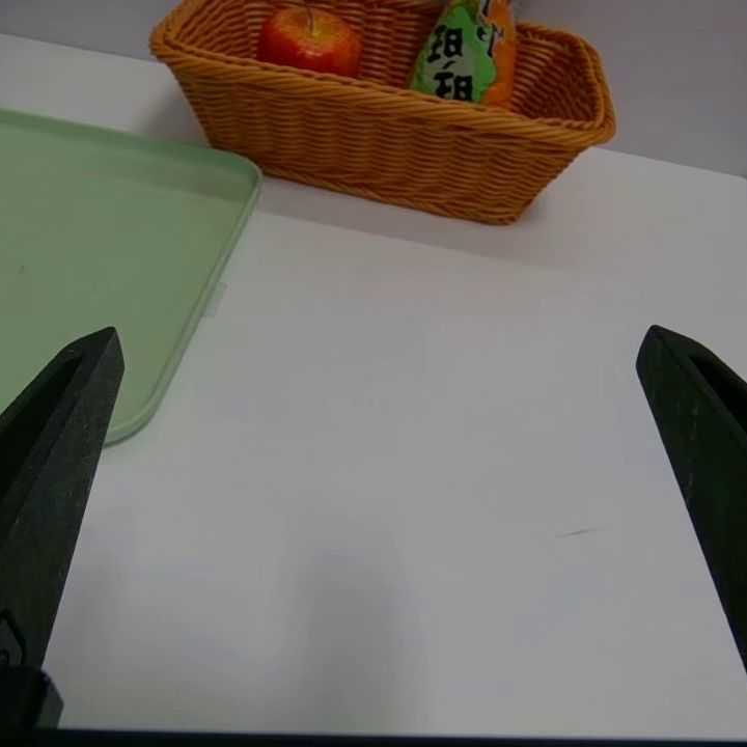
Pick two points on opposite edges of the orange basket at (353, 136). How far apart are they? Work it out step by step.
Real size ≈ 26.9 cm
Opposite edges: (153, 50), (599, 143)
Size in pixels = sqrt((599 - 153)^2 + (143 - 50)^2) = 456 px
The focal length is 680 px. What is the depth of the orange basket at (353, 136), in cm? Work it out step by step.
Depth = focal length * real size / size in pixels = 680 * 26.9 / 456 = 40.1 cm
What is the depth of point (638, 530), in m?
0.30
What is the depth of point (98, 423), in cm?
11.8
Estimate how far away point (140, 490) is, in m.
0.28
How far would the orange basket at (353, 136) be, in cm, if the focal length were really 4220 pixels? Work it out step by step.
Depth = focal length * real size / size in pixels = 4220 * 26.9 / 456 = 248.9 cm
